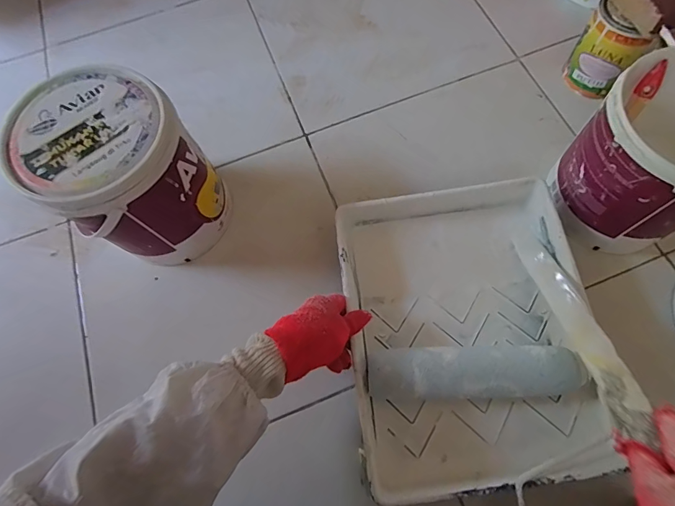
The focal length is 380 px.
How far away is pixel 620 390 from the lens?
1.039 feet

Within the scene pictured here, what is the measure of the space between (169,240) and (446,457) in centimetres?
43.7

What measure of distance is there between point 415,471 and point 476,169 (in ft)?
1.446

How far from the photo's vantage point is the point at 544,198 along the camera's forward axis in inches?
19.17

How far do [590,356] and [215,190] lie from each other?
0.500m

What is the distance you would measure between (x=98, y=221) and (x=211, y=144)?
26.0cm

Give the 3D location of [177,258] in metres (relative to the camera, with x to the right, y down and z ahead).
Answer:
(-0.229, 0.008, 0.567)

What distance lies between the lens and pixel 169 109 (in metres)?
0.436

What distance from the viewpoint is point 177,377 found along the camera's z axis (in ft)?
1.056

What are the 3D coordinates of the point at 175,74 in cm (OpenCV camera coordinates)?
(-28.6, -32.0, 70.0)

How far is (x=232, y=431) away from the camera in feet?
1.047

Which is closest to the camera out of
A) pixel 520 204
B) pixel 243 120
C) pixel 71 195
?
pixel 71 195

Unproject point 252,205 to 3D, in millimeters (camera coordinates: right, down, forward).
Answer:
(-130, -74, 601)

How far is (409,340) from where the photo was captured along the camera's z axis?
1.575ft

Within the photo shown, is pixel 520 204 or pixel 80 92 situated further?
pixel 520 204

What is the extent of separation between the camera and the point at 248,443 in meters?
0.329

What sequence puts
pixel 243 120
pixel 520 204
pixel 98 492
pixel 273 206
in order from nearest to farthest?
pixel 98 492
pixel 520 204
pixel 273 206
pixel 243 120

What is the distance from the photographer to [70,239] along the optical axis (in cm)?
61.8

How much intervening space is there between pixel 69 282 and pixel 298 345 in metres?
0.430

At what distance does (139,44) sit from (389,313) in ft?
2.245

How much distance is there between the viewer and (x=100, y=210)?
0.413 m

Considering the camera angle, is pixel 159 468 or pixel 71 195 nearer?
pixel 159 468
